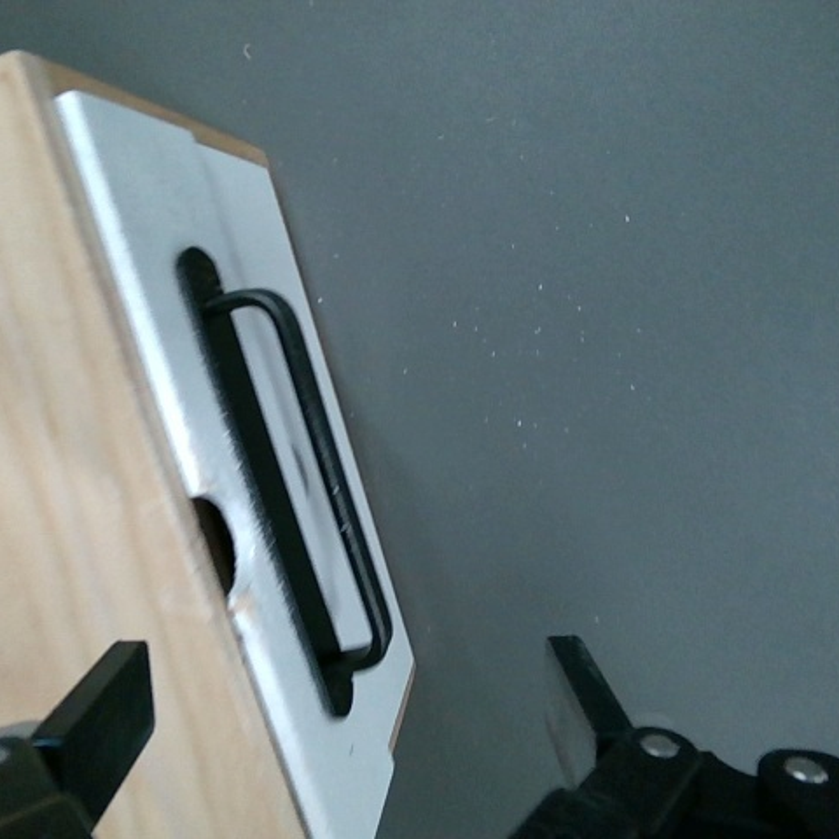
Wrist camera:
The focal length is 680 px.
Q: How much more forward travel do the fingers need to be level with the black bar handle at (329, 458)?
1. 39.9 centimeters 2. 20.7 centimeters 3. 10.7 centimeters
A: 3
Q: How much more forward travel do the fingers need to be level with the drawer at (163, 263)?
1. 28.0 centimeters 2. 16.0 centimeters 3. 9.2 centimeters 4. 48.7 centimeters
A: 3
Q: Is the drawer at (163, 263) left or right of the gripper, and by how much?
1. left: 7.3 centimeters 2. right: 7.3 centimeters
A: 1
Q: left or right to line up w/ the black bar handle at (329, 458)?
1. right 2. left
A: 2
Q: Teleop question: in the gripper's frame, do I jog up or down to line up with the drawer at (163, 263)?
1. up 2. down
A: 1
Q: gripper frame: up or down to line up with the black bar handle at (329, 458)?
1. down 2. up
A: 2
